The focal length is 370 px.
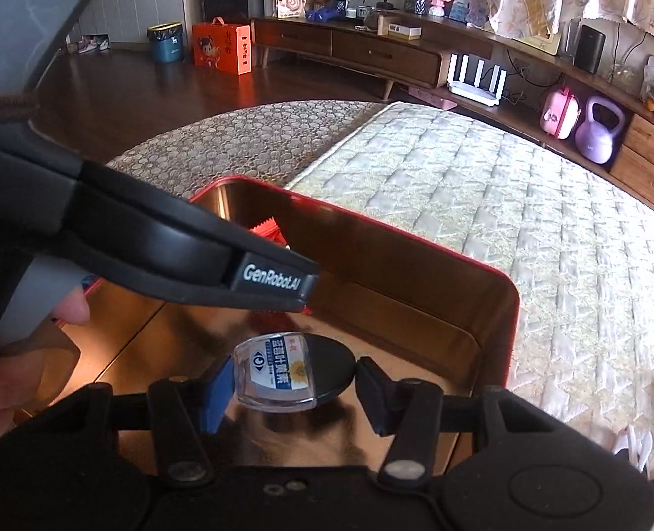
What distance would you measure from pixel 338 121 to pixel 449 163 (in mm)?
146

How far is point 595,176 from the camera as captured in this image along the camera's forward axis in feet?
1.29

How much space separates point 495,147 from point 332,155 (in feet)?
0.64

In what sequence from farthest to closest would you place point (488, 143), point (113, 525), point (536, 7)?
point (536, 7) → point (488, 143) → point (113, 525)

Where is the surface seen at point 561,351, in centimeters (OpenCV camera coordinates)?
(16.2, 5.6, 21.2)

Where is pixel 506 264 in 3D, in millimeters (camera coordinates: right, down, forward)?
(140, -2, 265)

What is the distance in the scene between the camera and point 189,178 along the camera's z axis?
327 mm

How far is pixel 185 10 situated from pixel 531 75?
2245 mm

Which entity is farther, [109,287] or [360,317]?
[360,317]

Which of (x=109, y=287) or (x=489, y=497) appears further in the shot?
(x=109, y=287)

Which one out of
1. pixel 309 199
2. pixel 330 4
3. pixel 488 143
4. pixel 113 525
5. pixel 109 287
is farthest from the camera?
pixel 330 4

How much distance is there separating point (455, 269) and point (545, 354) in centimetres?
10.2

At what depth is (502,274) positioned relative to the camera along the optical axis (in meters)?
0.17

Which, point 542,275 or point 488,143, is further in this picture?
point 488,143

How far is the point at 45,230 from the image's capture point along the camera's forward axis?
57mm

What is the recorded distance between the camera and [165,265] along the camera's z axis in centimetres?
6.9

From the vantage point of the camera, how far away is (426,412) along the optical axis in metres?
0.08

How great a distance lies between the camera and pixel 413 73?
148.5 centimetres

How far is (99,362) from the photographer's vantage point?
171 mm

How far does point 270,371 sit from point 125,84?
8.490ft

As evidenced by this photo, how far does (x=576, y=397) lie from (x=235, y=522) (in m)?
0.23

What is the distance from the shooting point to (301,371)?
0.13 meters

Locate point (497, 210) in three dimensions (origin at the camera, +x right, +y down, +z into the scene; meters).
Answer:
(0.157, -0.051, 0.313)
